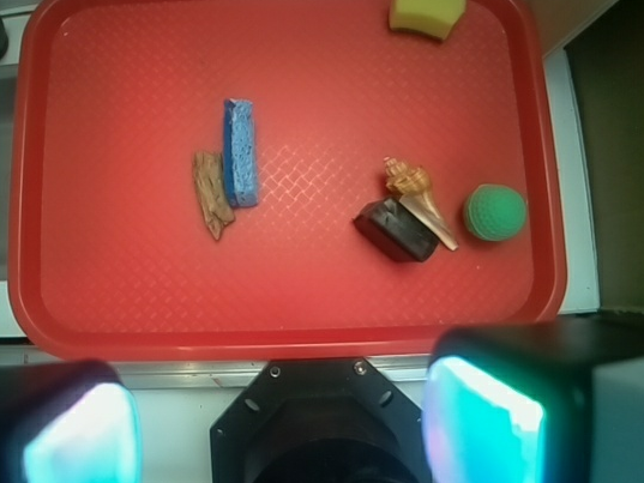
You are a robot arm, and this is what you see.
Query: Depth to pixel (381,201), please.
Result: 26 cm.
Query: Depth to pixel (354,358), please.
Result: 27 cm.
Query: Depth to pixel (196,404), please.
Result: 27 cm.
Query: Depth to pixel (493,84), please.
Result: 32 cm.
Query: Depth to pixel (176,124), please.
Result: 29 cm.
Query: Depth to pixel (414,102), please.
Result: 31 cm.
